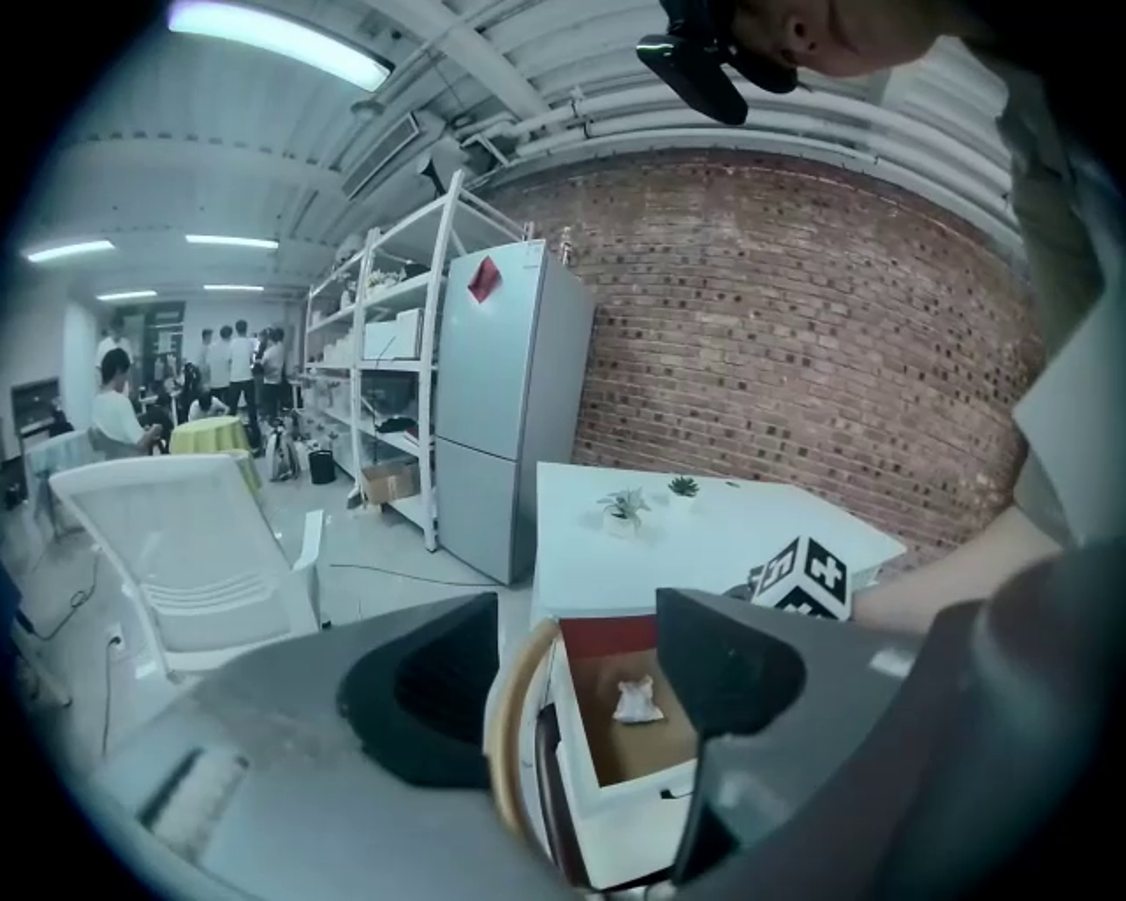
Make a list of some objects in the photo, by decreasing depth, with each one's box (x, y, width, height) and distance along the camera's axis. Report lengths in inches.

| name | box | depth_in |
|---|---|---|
| black trash can | [308, 449, 28, 35] | 67.5 |
| cardboard box | [361, 463, 58, 40] | 53.6 |
| white storage box | [362, 310, 60, 51] | 47.3 |
| white metal shelf | [306, 172, 217, 379] | 42.3 |
| gray refrigerator | [435, 241, 160, 343] | 34.7 |
| small potted plant | [669, 477, 31, 35] | 23.2 |
| small potted plant | [598, 489, 51, 49] | 18.0 |

